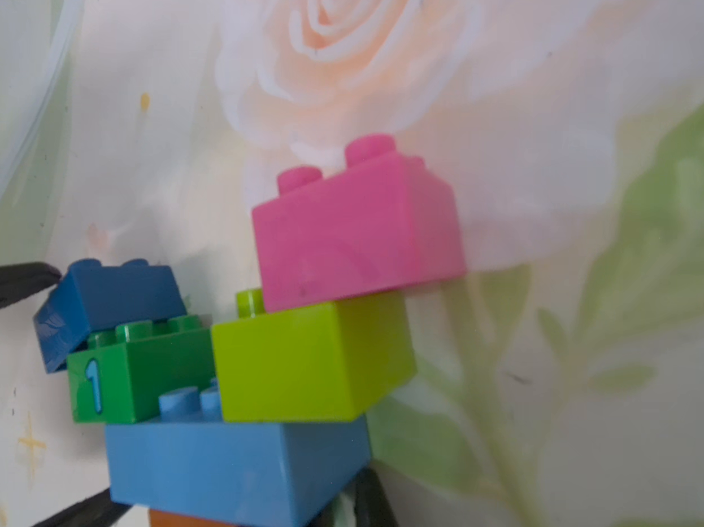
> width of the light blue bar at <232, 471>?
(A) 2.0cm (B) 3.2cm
(A)
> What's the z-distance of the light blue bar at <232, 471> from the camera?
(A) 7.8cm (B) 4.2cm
(A)
